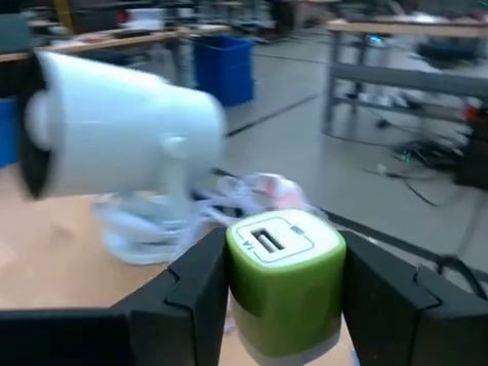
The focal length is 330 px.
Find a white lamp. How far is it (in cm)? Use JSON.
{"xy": [121, 130], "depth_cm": 23.0}
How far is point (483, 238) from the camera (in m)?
1.547
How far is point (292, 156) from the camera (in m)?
2.375
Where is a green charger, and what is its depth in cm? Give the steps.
Location: (285, 245)
Edges: (231, 288), (340, 288)
Size in the image = 340 - 231 = 109 px
Physical size ~ 2.9 cm
Distance from the camera = focal length * physical size / size in the image = 330 * 2.9 / 109 = 8.8 cm
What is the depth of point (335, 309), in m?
0.089
